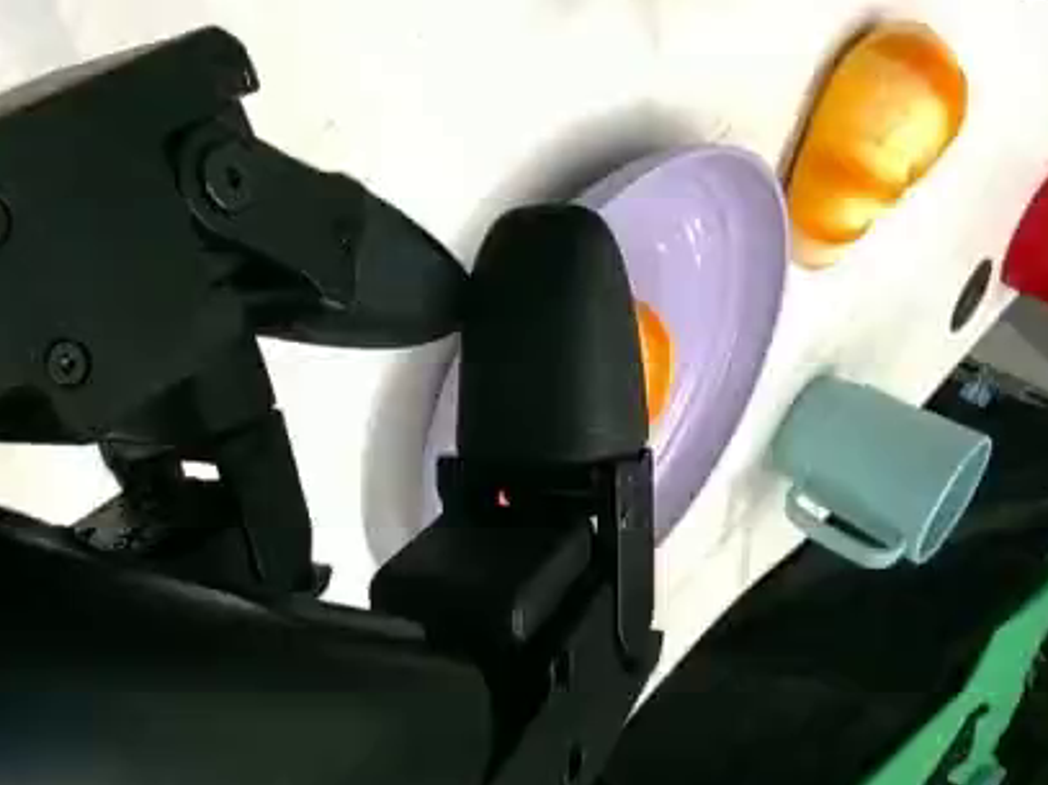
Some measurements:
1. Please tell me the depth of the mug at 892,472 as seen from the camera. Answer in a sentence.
Along the camera's viewing axis, the mug at 892,472 is 0.527 metres out.
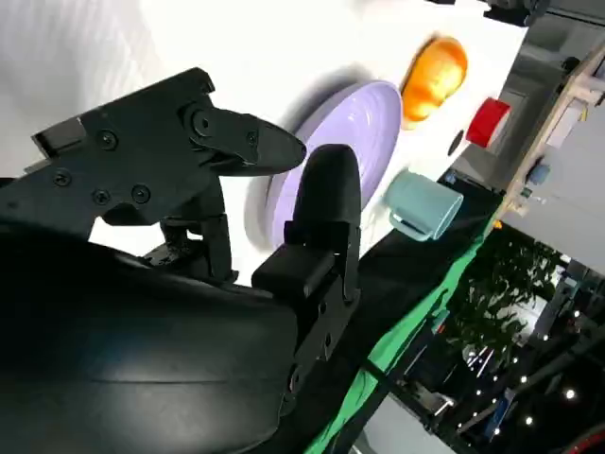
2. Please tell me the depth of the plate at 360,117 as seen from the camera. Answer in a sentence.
Along the camera's viewing axis, the plate at 360,117 is 0.353 metres out.
